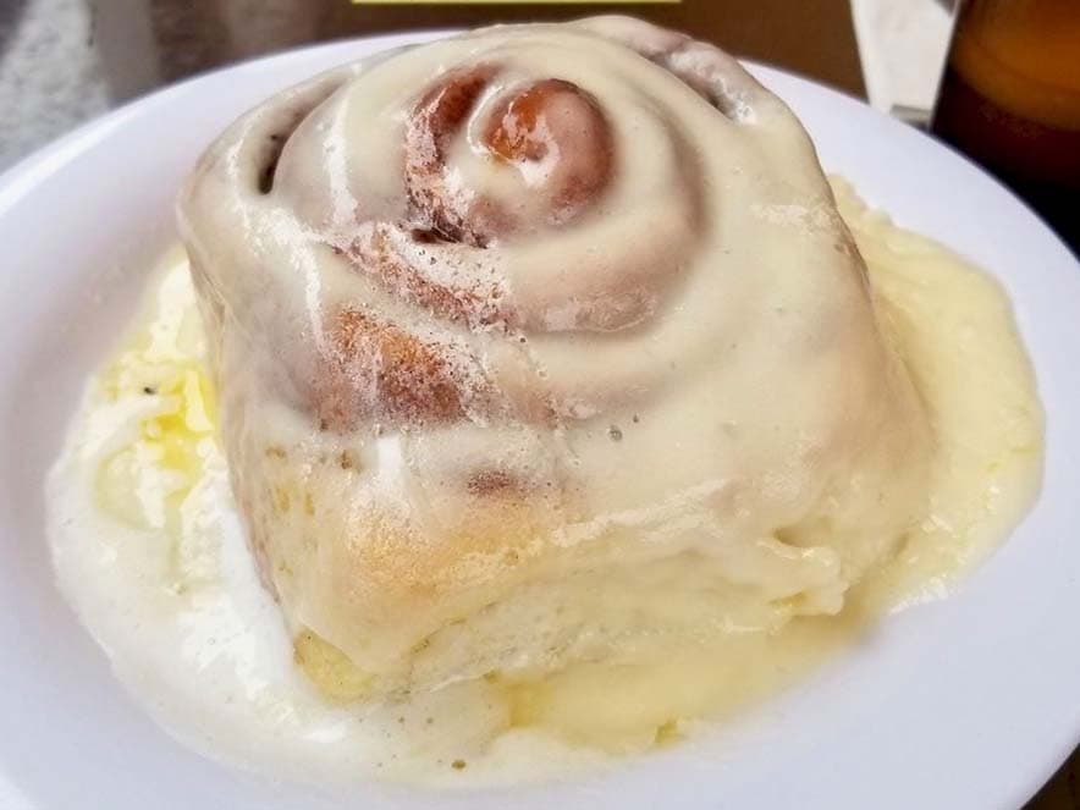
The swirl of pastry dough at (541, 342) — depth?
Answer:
263mm
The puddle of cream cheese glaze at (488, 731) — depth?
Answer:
264mm
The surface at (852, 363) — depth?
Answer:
269mm
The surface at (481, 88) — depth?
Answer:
285mm
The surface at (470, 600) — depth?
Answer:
254mm
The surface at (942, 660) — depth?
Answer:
262mm
